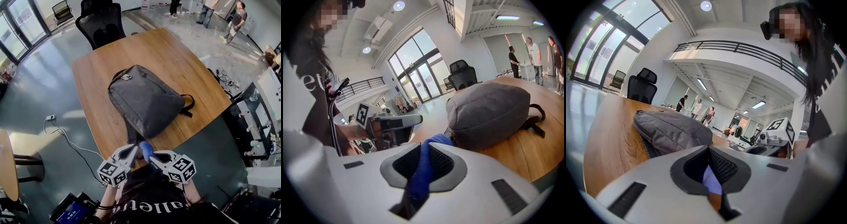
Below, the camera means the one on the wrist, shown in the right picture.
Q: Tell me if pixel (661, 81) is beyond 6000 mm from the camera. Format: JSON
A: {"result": false}
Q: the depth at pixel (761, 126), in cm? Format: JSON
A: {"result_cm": 357.8}
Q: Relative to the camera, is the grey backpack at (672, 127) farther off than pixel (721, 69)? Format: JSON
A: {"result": false}
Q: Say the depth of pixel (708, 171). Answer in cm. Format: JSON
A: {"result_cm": 22.9}
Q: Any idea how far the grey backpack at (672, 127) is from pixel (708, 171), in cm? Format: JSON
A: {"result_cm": 24.0}
